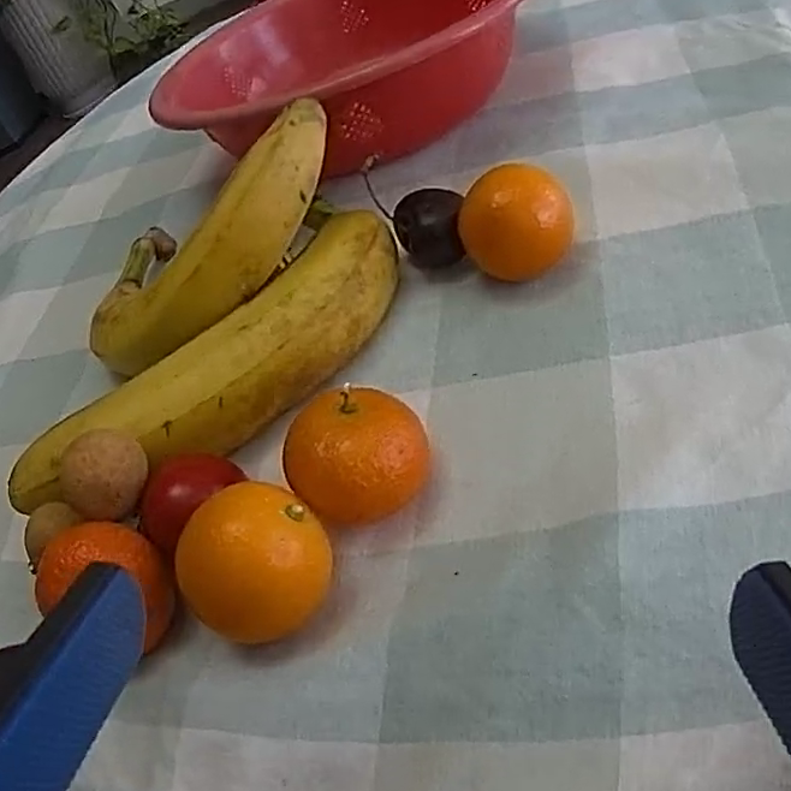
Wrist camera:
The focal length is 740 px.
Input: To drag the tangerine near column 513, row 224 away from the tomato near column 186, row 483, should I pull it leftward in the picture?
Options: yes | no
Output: no
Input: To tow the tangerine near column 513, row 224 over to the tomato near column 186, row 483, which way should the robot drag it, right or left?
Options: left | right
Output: left
